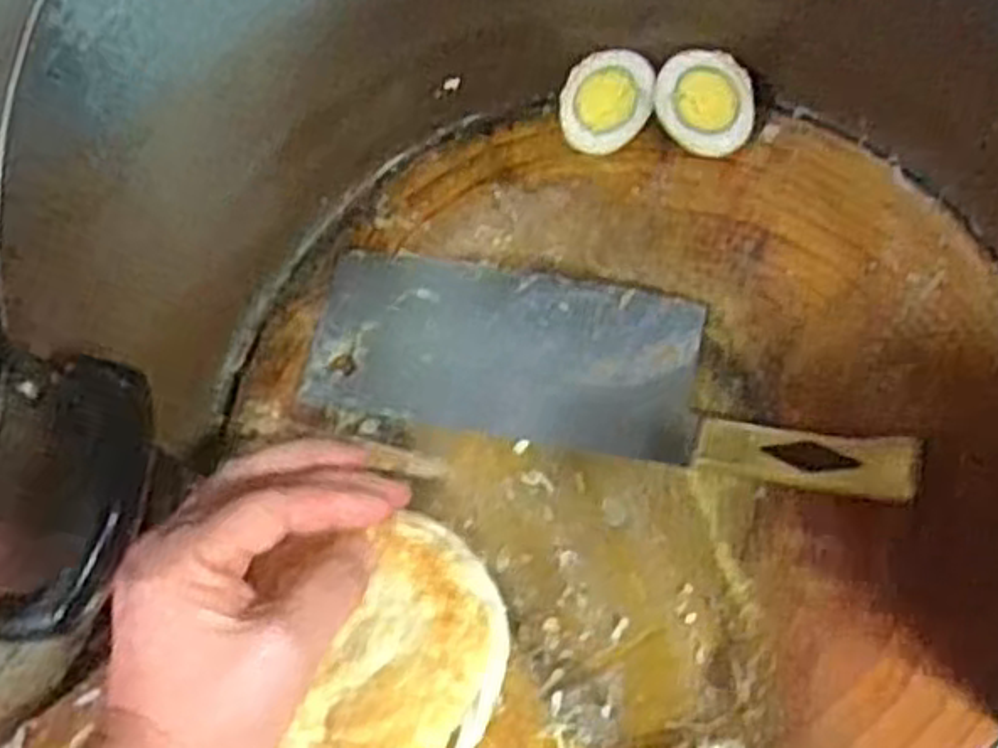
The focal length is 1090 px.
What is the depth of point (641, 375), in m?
0.479
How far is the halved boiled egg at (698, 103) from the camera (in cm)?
51.6
